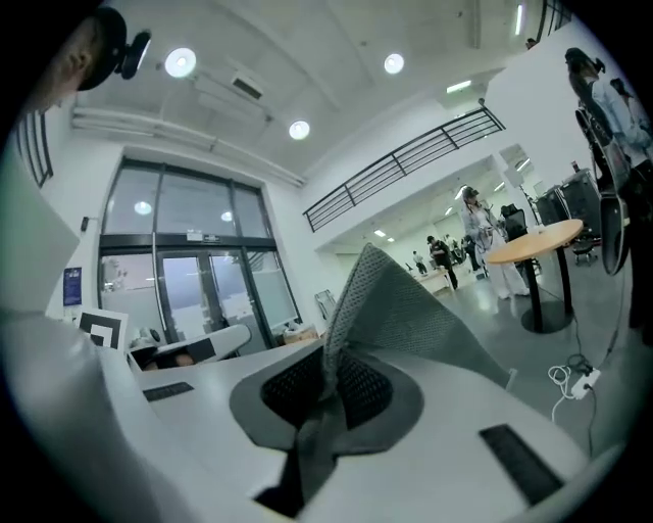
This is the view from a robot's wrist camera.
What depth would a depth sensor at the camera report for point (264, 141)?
About 3.97 m from the camera.

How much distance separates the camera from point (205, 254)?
That's 2.44 m.

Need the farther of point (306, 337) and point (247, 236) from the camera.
Point (247, 236) is the more distant one.

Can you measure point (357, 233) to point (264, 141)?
Around 4.30 m.

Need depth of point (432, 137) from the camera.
Approximately 2.99 m.

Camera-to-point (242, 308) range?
It's roughly 2.69 m from the lens.

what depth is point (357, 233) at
It's 5.02 m away.

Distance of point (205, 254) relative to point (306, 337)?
Looks like 2.58 m.

